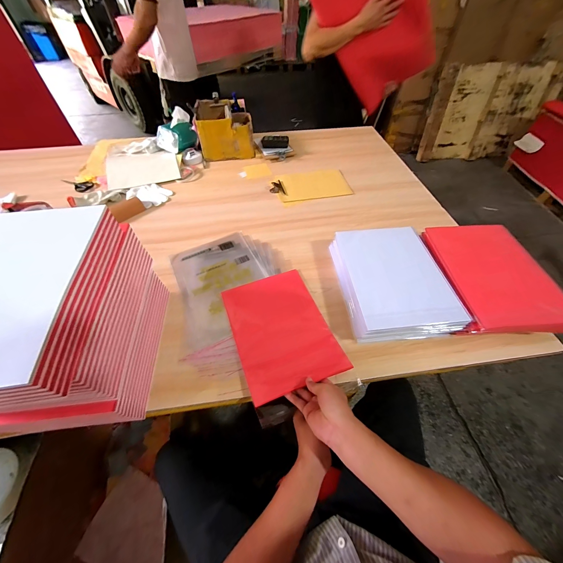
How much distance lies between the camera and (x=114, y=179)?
3.021 ft

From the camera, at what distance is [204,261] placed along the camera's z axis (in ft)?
2.314

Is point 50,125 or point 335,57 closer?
point 335,57

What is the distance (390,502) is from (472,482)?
105.6 cm

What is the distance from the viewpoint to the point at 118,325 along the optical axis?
0.421 m

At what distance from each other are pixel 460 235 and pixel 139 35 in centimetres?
195.0

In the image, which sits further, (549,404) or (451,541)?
(549,404)

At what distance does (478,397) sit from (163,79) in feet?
8.588

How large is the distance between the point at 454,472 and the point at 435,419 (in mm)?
193

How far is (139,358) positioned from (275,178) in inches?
30.23

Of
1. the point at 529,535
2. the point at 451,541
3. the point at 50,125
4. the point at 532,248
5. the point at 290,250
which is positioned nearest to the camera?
the point at 451,541

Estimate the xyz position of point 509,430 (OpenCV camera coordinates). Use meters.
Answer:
(1.017, 0.665, 1.119)

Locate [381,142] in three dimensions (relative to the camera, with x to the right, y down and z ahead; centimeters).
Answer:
(44.8, -62.4, 112.6)

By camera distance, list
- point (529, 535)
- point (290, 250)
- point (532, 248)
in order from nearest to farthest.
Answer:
1. point (290, 250)
2. point (529, 535)
3. point (532, 248)

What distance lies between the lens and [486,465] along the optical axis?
1.055 metres

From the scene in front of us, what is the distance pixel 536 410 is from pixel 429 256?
3.932 ft

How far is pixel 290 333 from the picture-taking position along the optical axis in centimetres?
58.3

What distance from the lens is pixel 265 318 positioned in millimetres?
604

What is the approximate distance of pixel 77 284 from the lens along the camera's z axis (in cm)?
33.9

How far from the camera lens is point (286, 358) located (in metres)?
0.541

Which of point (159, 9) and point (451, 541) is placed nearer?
point (451, 541)

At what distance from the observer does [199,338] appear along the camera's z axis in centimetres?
56.6

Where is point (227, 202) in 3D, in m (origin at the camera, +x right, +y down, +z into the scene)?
(-0.188, -0.275, 0.870)
